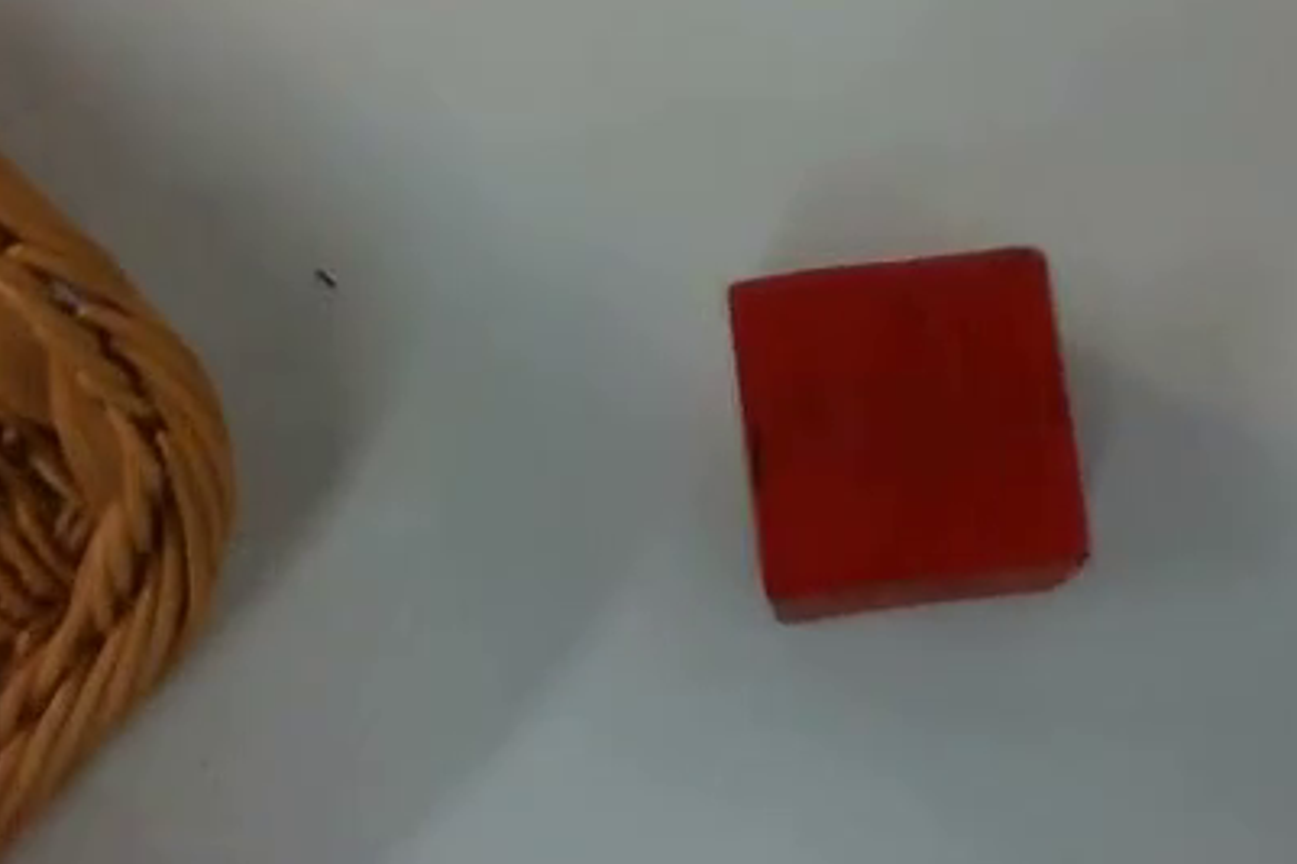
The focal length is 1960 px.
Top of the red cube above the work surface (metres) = 0.051
